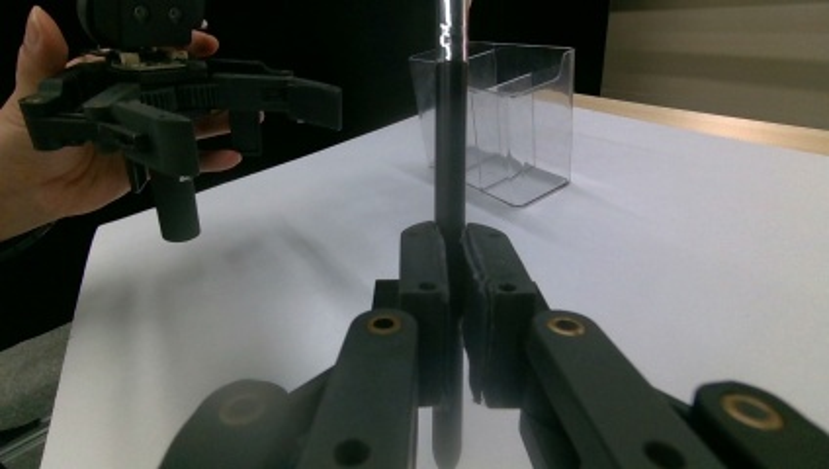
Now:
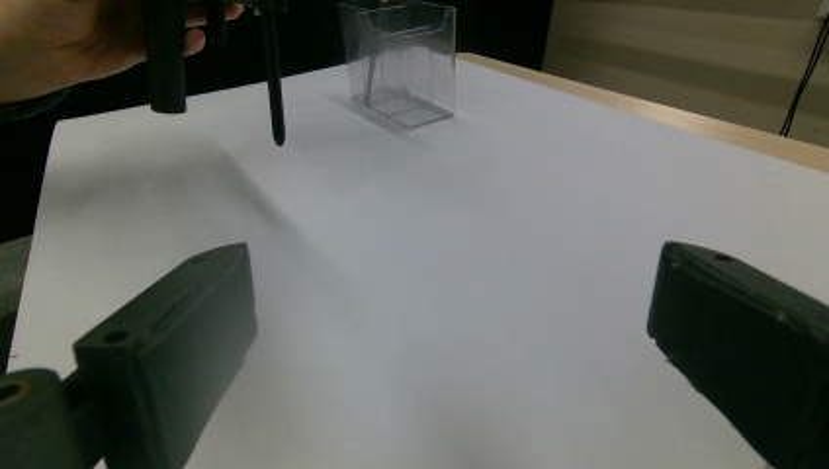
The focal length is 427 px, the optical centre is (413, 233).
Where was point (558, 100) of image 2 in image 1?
[701, 145]
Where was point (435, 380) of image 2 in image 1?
out of view
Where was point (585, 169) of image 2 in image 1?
[818, 259]
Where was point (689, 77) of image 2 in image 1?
[777, 79]
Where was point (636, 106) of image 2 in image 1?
[803, 138]
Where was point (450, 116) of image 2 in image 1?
[566, 184]
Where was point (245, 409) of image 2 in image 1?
out of view
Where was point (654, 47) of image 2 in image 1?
[728, 52]
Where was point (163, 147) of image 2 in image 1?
[211, 256]
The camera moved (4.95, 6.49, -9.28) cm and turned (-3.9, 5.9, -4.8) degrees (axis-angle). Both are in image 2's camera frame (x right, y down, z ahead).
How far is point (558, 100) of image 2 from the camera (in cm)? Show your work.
Same point in image 1: (701, 145)
Lens distortion: small
Corrected for the turn = (701, 145) rotated by (3.9, -5.9, 4.8) degrees = (652, 142)
Shift in x = 652 - 558 = 94 px
Pixels from centre = 652 - 413 = 239 px
Depth = (focal length * move right - pixels from centre * move ahead) / shift = (427 * 4.95 - 239 * (-9.28)) / 94 = (2113.65 - (-2217.92)) / 94 = 4331.57 / 94 = 46.1 cm
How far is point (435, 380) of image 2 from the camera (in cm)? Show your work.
Same point in image 1: out of view, so can't triangulate
Depth ≈ 18.6 cm
